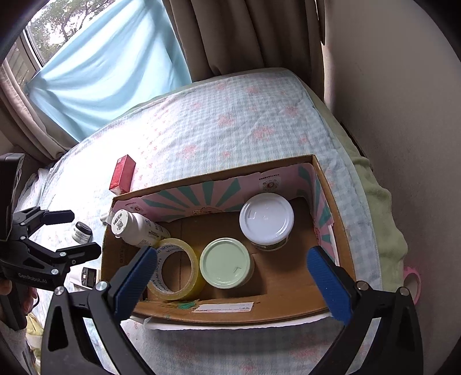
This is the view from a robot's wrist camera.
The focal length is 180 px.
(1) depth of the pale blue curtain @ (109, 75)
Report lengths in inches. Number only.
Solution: 25.2
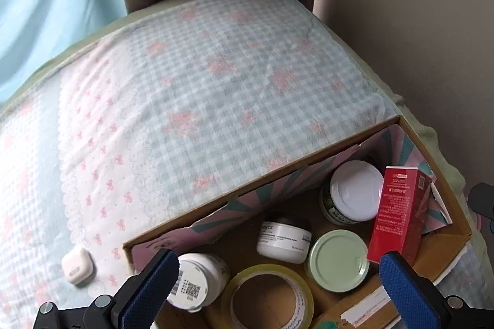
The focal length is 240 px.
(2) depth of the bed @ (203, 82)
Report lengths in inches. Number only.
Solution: 13.4
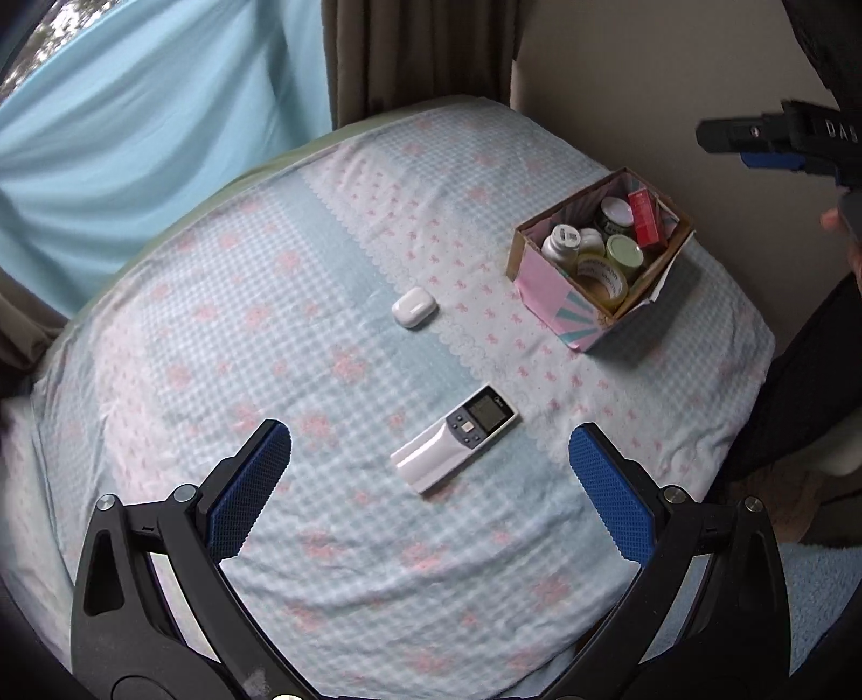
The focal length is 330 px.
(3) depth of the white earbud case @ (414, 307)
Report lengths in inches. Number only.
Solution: 17.8
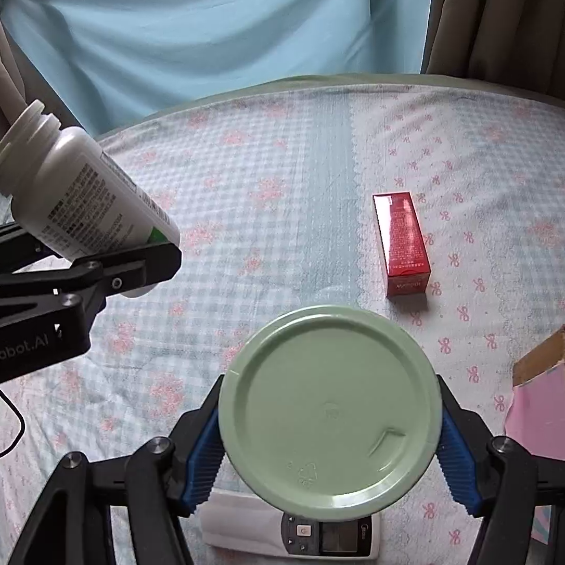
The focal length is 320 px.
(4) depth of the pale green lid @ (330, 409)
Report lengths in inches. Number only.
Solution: 3.6
